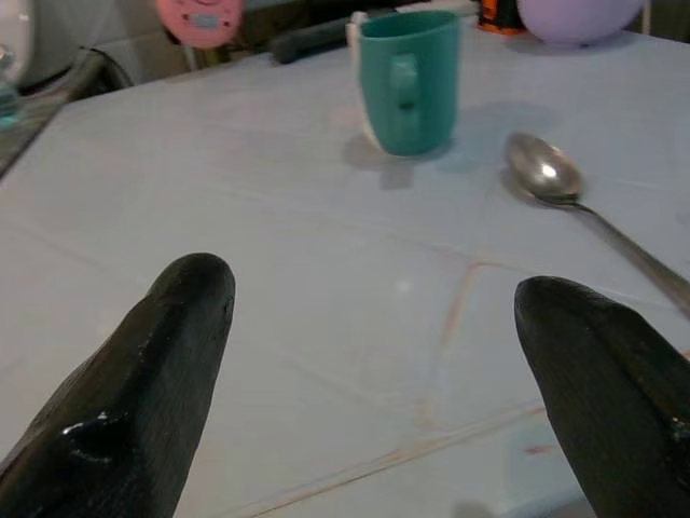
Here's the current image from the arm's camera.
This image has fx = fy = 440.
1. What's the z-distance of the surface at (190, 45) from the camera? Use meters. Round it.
0.65 m.
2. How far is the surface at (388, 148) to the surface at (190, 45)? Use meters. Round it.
0.48 m.
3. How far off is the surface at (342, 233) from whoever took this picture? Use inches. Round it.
11 in.
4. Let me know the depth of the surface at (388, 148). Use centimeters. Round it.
33 cm.
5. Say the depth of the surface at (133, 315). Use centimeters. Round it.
7 cm.
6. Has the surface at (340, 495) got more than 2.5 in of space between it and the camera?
Yes.
